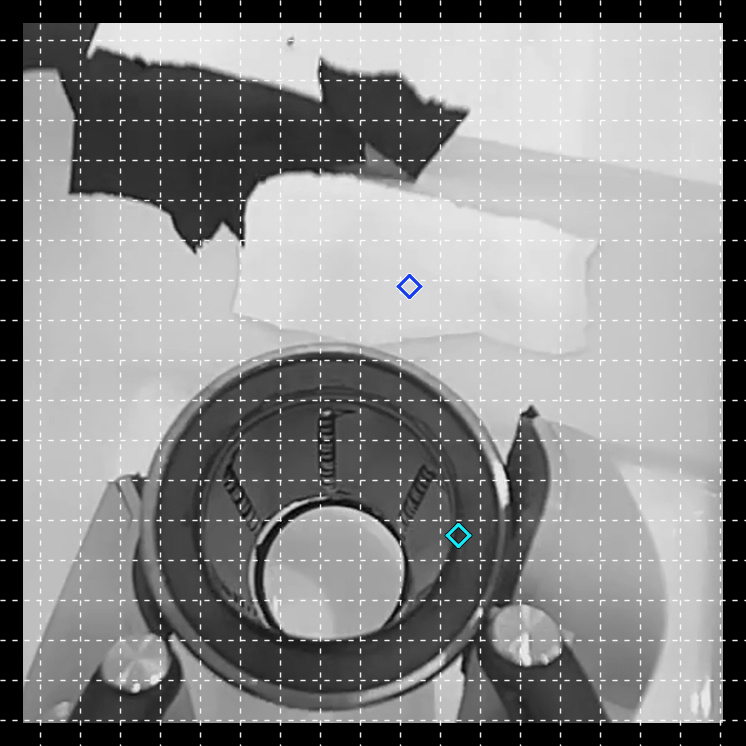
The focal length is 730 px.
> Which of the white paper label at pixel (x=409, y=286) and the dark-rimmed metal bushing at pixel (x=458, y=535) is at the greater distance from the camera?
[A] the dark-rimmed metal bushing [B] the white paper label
B
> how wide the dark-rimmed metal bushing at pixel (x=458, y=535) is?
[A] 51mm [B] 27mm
A
